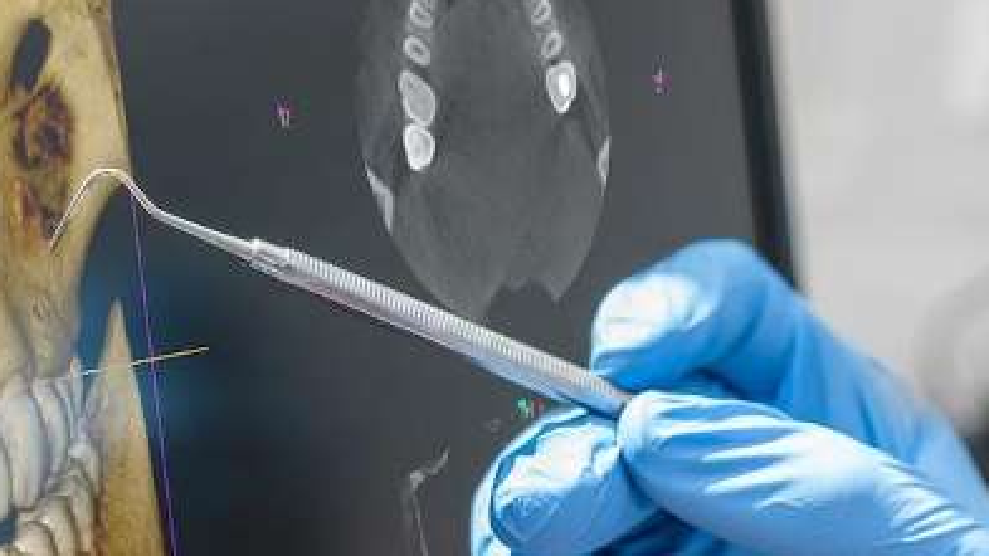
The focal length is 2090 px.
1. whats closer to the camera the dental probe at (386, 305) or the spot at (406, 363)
The dental probe at (386, 305).
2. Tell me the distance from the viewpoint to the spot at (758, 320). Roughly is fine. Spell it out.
Four hundred eighty-one millimetres.
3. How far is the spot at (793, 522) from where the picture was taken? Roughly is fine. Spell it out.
Three hundred ninety-nine millimetres.
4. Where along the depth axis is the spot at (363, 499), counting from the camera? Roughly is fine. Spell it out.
Four hundred nineteen millimetres.
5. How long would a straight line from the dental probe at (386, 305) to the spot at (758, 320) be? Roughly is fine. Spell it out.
One hundred forty-five millimetres.
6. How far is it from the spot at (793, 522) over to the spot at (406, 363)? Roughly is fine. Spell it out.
Eighty-two millimetres.
